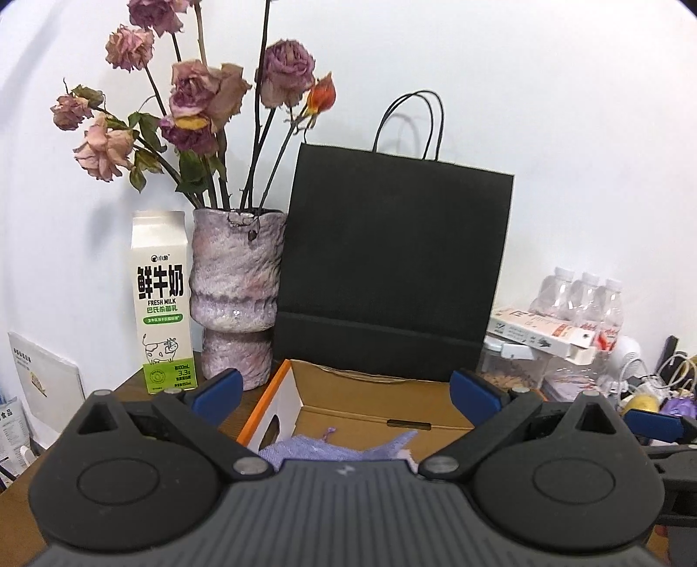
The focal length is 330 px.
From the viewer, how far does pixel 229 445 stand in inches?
2.58

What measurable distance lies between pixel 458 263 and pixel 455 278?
0.02m

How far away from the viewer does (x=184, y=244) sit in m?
0.35

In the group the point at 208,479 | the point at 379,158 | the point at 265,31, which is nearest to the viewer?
the point at 208,479

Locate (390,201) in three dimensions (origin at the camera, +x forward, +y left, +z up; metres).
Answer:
(0.347, -0.048, 0.098)

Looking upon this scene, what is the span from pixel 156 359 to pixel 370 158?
355 millimetres

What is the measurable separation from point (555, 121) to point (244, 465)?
574 mm

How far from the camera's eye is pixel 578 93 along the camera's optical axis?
36.7cm

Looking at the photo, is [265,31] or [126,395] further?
[126,395]

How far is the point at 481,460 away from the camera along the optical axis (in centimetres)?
6.1

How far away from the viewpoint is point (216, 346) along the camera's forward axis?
400 mm

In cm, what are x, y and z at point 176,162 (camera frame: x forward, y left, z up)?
(36.8, 22.9, 17.2)

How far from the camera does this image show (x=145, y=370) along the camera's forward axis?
35.0 centimetres

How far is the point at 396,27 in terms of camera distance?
376 mm

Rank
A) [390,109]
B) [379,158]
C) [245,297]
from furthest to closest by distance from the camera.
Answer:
[390,109]
[245,297]
[379,158]

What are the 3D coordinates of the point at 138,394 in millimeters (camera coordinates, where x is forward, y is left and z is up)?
(352, 276, -138)

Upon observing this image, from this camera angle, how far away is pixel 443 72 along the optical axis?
0.39m

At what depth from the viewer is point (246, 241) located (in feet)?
1.17

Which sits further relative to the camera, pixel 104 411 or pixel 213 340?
pixel 213 340

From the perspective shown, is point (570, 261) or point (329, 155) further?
point (570, 261)

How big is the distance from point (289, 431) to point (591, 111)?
0.67 m

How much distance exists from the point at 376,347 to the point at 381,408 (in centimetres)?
8.0

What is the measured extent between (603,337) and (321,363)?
0.46 meters
